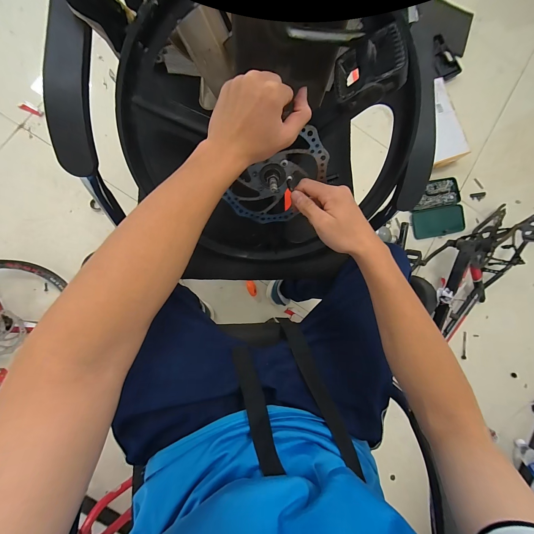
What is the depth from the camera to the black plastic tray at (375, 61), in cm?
27.3
